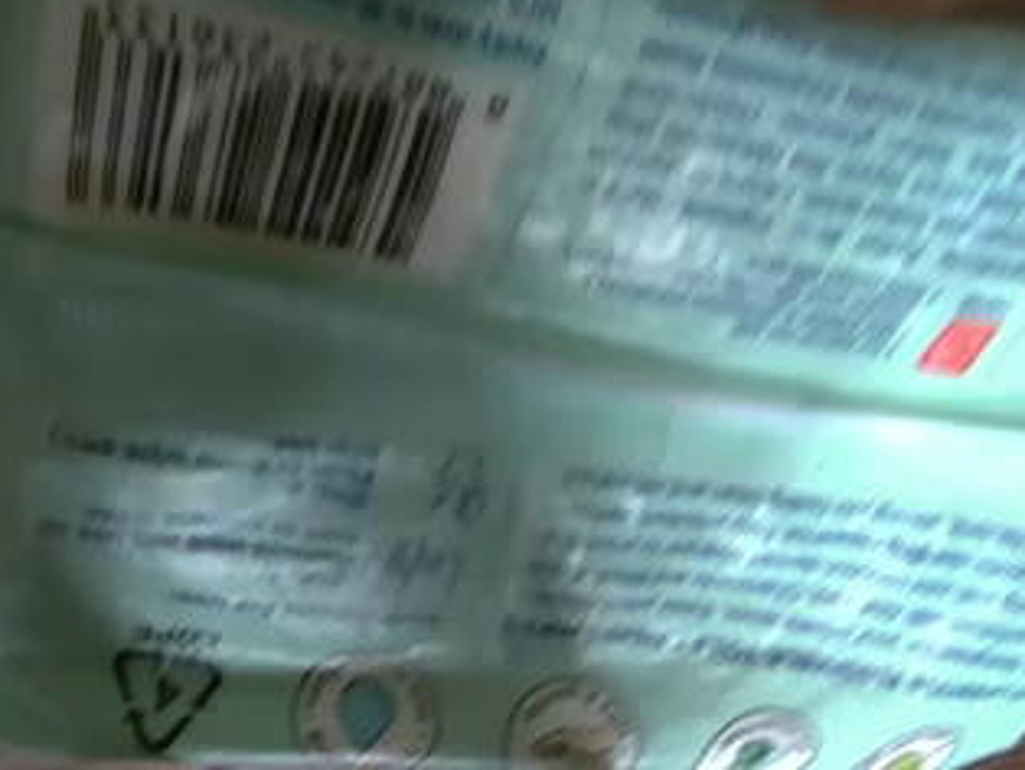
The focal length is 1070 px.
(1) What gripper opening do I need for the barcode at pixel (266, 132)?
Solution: Approximately 1.3 cm
